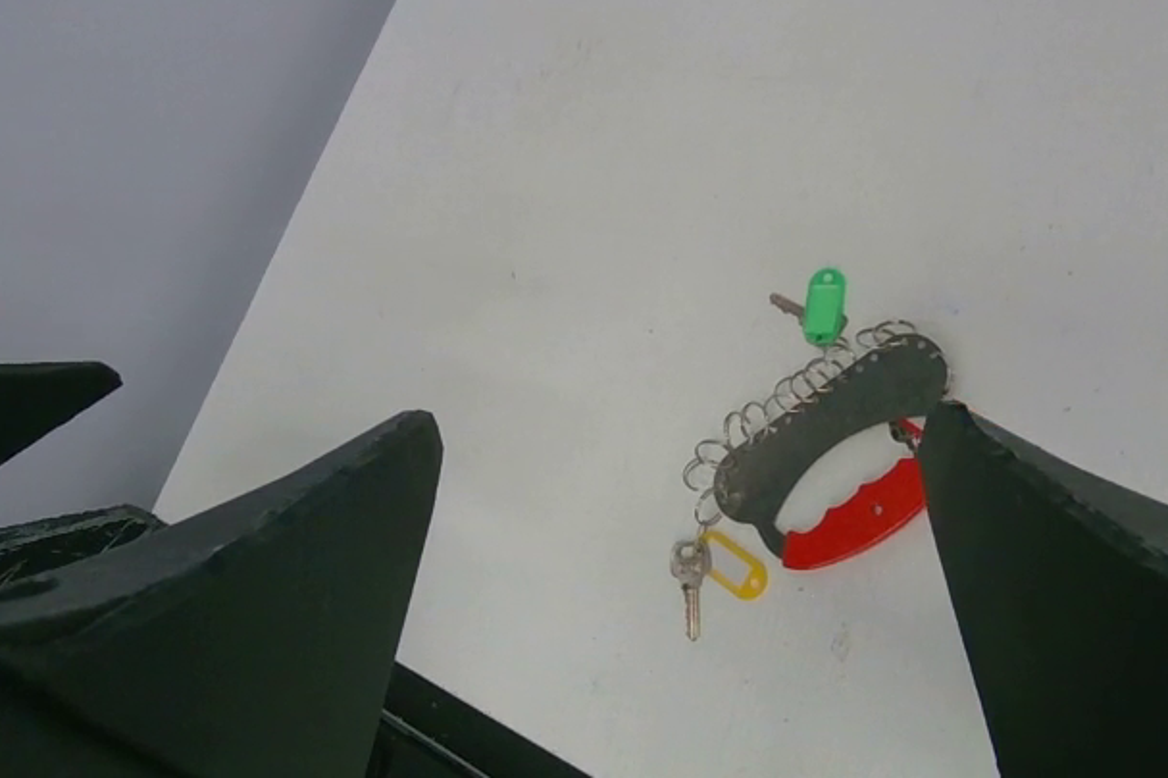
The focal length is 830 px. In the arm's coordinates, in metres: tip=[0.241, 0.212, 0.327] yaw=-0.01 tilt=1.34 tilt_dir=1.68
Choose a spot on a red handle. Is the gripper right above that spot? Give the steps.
Red handle: pixel (878, 509)
Spot straight below the gripper: (973, 600)
Gap right in the picture ≈ -0.041 m
Gap up in the picture ≈ 0.049 m
Picture right, in the arm's axes = (cos(yaw), sin(yaw)) = (cos(-0.01), sin(-0.01)) = (1.000, -0.010)
Picture up, in the arm's axes = (-sin(yaw), cos(yaw)) = (0.010, 1.000)
Move = gap right × picture right + gap up × picture up = -0.041 × (1.000, -0.010) + 0.049 × (0.010, 1.000) = (-0.041, 0.049) m
Goal = tip + move = (0.241, 0.212) + (-0.041, 0.049) = (0.200, 0.261) m
Length of the move = √((-0.041)² + 0.049²) = 0.064 m
Lined up (within 0.02 m)? 0.064 ≥ 0.02, so no
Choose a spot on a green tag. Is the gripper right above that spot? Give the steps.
Green tag: pixel (828, 287)
Spot straight below the gripper: (973, 600)
Gap right in the picture ≈ -0.058 m
Gap up in the picture ≈ 0.181 m
Picture right, in the arm's axes = (cos(yaw), sin(yaw)) = (cos(-0.01), sin(-0.01)) = (1.000, -0.010)
Picture up, in the arm's axes = (-sin(yaw), cos(yaw)) = (0.010, 1.000)
Move = gap right × picture right + gap up × picture up = -0.058 × (1.000, -0.010) + 0.181 × (0.010, 1.000) = (-0.056, 0.182) m
Goal = tip + move = (0.241, 0.212) + (-0.056, 0.182) = (0.185, 0.394) m
Length of the move = √((-0.056)² + 0.182²) = 0.190 m
Lined up (within 0.02 m)? 0.190 ≥ 0.02, so no
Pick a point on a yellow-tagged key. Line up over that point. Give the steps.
Yellow-tagged key: pixel (753, 584)
Spot straight below the gripper: (973, 600)
Gap right in the picture ≈ -0.114 m
Gap up in the picture ≈ 0.015 m
Picture right, in the arm's axes = (cos(yaw), sin(yaw)) = (cos(-0.01), sin(-0.01)) = (1.000, -0.010)
Picture up, in the arm's axes = (-sin(yaw), cos(yaw)) = (0.010, 1.000)
Move = gap right × picture right + gap up × picture up = -0.114 × (1.000, -0.010) + 0.015 × (0.010, 1.000) = (-0.114, 0.016) m
Goal = tip + move = (0.241, 0.212) + (-0.114, 0.016) = (0.127, 0.228) m
Length of the move = √((-0.114)² + 0.016²) = 0.115 m
Already lined up (within 0.02 m)? 0.115 ≥ 0.02, so no
